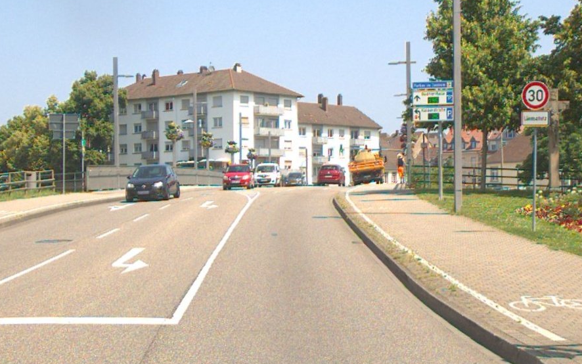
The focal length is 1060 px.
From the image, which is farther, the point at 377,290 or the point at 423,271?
the point at 423,271

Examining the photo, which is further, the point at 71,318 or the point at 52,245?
the point at 52,245

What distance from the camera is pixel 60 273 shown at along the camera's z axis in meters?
17.6

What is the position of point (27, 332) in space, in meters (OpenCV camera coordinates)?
(-2.79, 1.53, 11.22)

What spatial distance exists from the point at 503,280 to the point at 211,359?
6.77 meters

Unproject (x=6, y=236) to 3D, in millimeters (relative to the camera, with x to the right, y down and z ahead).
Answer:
(-7337, 1332, 27283)

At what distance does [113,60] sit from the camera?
5881 cm

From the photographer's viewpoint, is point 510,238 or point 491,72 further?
point 491,72

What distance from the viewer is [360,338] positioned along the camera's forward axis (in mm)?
11013

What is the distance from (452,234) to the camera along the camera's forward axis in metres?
23.8

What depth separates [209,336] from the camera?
36.4ft

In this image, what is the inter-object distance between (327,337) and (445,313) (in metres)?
2.43

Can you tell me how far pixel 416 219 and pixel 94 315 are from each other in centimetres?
1677

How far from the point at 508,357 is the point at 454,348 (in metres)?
0.62

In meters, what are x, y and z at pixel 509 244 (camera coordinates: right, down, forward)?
(4.25, 1.16, 20.65)

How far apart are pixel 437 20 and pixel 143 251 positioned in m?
24.4

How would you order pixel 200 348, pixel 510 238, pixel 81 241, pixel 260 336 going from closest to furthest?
pixel 200 348 < pixel 260 336 < pixel 510 238 < pixel 81 241

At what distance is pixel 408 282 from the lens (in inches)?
650

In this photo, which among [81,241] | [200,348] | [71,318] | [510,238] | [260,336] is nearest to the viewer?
[200,348]

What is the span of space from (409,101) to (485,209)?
15.1 metres

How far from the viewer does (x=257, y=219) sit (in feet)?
101

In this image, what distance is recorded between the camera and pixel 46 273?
17.4m

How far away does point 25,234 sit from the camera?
2745cm
